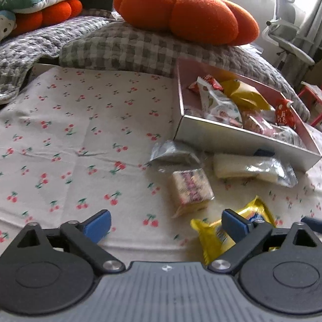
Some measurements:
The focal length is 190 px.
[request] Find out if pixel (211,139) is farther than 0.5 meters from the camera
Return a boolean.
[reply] false
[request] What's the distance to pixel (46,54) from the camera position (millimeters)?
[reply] ~278 millimeters
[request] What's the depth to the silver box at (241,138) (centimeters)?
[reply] ~20.3 centimeters
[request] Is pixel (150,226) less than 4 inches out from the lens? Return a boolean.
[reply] false
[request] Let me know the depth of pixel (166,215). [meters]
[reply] ~0.169 meters
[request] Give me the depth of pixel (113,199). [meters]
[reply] ~0.169 meters
